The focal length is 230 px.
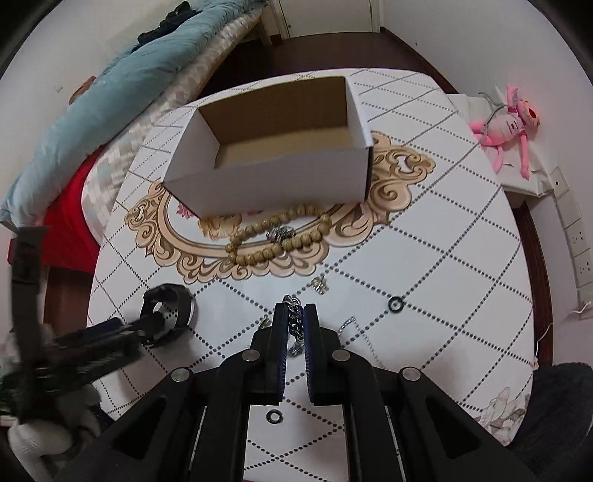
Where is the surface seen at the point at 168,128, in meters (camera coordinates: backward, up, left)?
(-0.338, 0.233, 0.239)

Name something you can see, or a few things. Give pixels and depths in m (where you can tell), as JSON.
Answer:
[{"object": "silver chain", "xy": [295, 323]}, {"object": "wooden bead bracelet", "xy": [282, 237]}, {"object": "pink plush toy", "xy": [508, 126]}, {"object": "table", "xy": [445, 230], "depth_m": 0.177}]

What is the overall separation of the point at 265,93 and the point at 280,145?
0.067 m

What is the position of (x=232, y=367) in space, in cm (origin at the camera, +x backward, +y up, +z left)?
(-6.7, -3.8, 2.1)

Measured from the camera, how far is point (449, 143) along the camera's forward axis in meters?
0.207

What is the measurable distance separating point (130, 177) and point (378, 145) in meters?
0.393

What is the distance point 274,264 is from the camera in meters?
0.200

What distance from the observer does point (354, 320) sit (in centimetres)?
16.9

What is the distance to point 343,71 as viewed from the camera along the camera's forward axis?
297mm

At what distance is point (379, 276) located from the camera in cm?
17.7

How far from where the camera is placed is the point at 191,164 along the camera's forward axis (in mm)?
211

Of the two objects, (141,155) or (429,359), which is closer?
(429,359)

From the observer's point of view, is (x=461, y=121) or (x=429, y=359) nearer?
(x=429, y=359)

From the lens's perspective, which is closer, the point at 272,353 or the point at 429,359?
the point at 272,353

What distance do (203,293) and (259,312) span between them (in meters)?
0.061

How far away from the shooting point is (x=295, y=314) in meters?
0.124

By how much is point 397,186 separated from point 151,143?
1.382 feet

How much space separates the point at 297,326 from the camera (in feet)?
0.405
